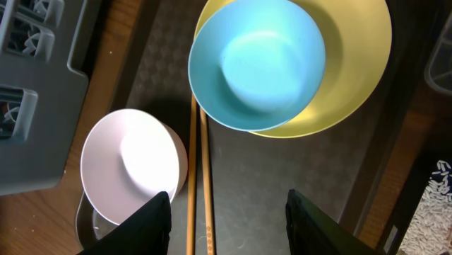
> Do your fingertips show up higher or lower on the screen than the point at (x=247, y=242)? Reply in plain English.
The fingertips are higher in the 2D image.
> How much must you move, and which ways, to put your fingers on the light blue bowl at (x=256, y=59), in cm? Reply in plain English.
3.3 cm to the right, 3.5 cm up and 17.5 cm forward from the fingertips.
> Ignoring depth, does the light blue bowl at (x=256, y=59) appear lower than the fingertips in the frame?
No.
